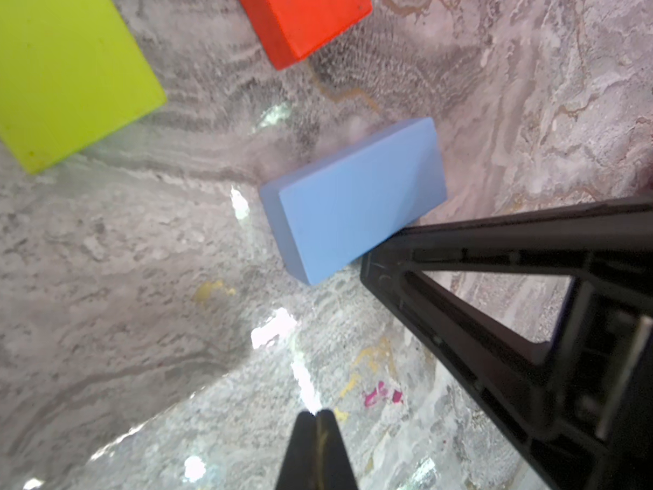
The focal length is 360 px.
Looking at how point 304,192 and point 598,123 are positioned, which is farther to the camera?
point 598,123

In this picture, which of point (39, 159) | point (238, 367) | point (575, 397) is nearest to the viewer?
point (39, 159)

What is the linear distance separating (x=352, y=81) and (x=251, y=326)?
0.080m

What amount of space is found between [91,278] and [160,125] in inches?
1.54

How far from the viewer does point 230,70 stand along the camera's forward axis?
95 millimetres

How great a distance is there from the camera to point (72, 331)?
8.7cm

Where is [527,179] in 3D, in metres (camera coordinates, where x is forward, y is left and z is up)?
(0.179, -0.098, 0.030)

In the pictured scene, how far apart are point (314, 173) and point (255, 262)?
3.2cm

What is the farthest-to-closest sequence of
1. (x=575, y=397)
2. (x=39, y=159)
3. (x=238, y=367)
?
(x=238, y=367) > (x=575, y=397) > (x=39, y=159)

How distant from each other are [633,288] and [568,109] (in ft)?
0.494

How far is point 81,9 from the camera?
2.55 inches

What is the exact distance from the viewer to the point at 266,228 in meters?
0.110

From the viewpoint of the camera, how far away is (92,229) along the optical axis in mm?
85

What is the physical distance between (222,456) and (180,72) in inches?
4.18

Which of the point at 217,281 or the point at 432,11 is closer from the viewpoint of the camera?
the point at 217,281

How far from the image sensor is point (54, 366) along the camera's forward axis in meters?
0.087

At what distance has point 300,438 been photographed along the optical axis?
8.4cm

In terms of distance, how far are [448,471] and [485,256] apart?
133mm

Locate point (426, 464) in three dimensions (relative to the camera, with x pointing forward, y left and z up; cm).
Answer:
(17.4, -4.5, -9.4)

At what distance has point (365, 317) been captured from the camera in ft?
0.453

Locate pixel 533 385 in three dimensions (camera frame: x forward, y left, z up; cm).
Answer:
(10.4, -5.6, -3.6)

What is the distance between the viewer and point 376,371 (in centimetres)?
14.6

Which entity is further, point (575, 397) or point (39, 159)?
point (575, 397)
